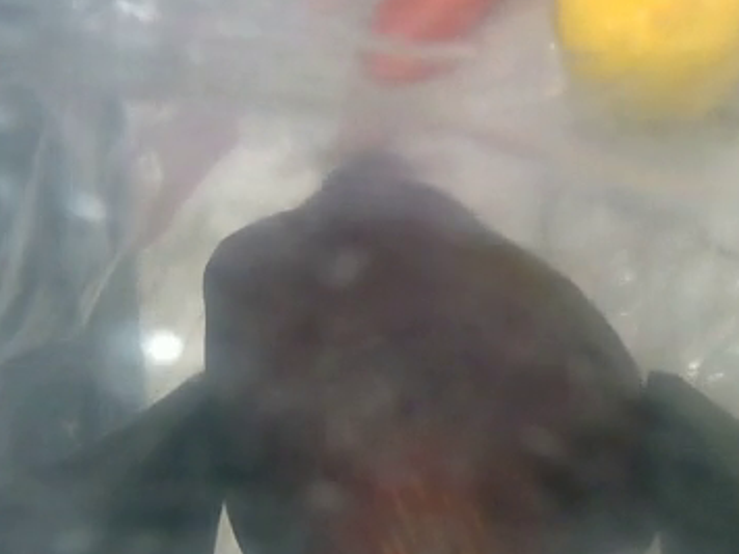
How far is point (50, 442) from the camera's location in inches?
12.41

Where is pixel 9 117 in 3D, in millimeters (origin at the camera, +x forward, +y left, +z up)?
(363, 149, 67)

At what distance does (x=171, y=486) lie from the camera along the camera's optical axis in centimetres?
11.4

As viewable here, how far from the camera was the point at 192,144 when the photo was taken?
32.7 centimetres

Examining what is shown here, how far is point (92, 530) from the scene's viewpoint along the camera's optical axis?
0.092m

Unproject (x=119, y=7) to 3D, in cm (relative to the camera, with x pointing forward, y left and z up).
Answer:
(34.5, 10.0, 10.9)

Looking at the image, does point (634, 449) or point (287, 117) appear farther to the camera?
point (287, 117)

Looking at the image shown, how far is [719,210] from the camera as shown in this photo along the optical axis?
21.6 centimetres

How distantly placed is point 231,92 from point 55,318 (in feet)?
0.365

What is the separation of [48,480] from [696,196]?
18.2 cm

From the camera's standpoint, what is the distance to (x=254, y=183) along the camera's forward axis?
30.9 centimetres

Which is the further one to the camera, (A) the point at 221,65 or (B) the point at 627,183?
(A) the point at 221,65

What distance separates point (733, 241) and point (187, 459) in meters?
0.161

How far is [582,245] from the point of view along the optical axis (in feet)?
0.764

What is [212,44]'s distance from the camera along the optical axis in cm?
32.2

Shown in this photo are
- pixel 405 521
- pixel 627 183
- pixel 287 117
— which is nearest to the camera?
pixel 405 521

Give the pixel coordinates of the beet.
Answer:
(420,430)

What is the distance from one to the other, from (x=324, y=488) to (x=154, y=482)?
23 mm
